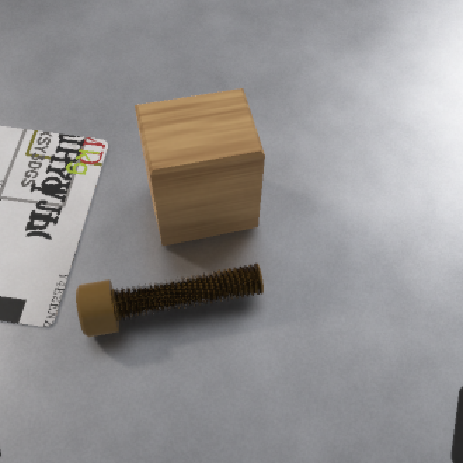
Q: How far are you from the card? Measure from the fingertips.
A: About 152 millimetres from the card.
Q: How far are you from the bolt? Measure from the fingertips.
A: About 98 millimetres from the bolt.
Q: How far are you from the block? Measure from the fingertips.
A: About 101 millimetres from the block.
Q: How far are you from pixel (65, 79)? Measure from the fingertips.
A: About 207 millimetres from pixel (65, 79).
